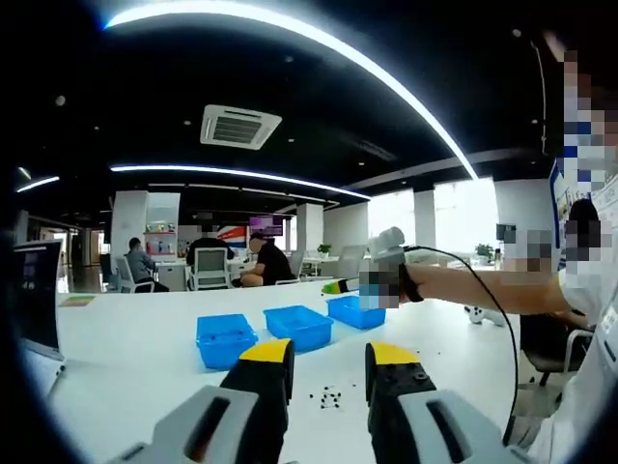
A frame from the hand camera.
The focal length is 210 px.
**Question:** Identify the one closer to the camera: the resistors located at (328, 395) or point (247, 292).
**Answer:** the resistors located at (328, 395)

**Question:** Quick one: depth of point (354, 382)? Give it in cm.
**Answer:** 29 centimeters

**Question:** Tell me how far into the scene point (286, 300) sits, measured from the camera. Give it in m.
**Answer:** 0.85 meters

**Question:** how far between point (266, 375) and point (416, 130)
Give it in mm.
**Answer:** 3394 millimeters

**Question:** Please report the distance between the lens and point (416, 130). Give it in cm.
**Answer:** 249 centimeters

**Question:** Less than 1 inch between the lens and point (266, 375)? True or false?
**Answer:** false

